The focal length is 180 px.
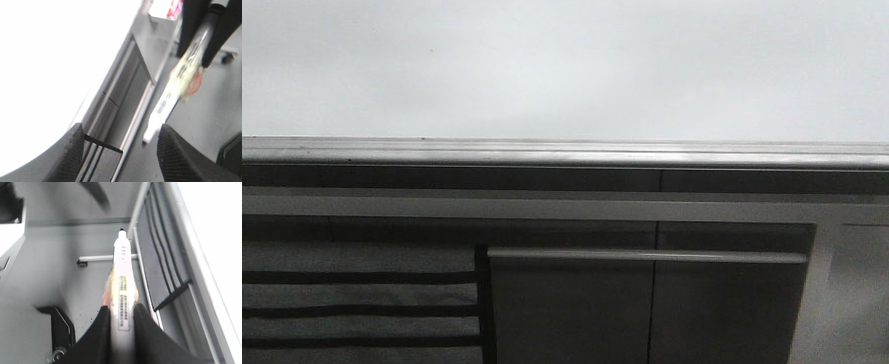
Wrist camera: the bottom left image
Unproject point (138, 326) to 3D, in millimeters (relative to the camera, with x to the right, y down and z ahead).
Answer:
(8, 28, 92)

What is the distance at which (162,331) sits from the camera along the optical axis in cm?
8.3

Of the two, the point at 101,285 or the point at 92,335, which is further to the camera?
the point at 101,285

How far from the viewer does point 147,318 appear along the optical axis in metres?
0.095

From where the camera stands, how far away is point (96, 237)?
1.313m

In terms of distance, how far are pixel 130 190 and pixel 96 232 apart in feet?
1.272

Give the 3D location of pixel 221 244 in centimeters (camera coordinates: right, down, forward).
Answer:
(17.1, -4.2, 32.1)

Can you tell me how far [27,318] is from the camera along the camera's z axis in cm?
68.2

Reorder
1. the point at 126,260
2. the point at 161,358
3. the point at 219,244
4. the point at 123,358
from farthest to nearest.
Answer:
the point at 219,244 > the point at 126,260 > the point at 123,358 > the point at 161,358

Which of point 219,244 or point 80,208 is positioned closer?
point 219,244

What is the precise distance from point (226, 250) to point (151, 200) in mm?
388

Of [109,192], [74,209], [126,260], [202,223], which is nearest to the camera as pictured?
[126,260]

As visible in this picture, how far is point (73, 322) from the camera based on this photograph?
1.038 metres

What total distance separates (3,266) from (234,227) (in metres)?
0.500

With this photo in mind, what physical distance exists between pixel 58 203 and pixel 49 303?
0.595 m

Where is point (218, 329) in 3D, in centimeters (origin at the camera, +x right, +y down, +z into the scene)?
(15.9, 10.0, 30.7)

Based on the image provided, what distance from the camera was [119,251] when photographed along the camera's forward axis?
144mm

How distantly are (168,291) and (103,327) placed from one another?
0.483 m

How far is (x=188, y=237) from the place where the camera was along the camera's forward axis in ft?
1.212

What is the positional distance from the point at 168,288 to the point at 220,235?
0.251 m

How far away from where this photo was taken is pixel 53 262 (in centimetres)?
119.4

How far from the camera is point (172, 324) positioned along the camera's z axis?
42.91 inches

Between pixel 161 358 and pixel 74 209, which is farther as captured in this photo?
pixel 74 209
